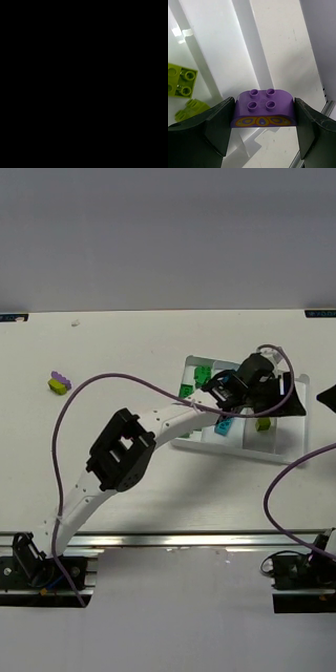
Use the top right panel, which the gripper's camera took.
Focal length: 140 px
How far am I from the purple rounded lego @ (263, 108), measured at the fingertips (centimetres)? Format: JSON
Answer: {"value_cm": 3.0}
